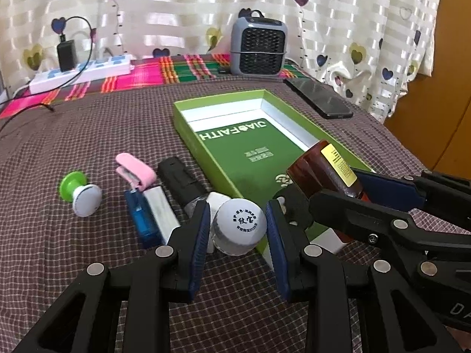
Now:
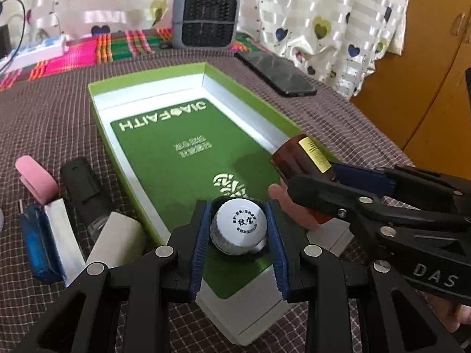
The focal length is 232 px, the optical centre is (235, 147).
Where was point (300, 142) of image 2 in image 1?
moved
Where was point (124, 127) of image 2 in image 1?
[204, 137]
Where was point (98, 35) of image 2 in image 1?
[159, 57]
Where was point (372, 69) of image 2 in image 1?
[404, 91]
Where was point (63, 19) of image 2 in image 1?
[126, 40]
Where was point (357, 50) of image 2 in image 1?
[391, 73]
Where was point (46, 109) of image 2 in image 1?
[128, 119]
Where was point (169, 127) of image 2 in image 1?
[239, 139]
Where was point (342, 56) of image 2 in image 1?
[376, 80]
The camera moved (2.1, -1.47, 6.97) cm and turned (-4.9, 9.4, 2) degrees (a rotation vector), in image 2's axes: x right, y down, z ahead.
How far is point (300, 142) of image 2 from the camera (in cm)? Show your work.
In image 1: it moved, so can't triangulate
Depth ≈ 14.0 cm
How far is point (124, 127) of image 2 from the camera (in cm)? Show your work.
In image 1: (204, 137)
Lens distortion: too large to triangulate
Depth ≈ 20.4 cm
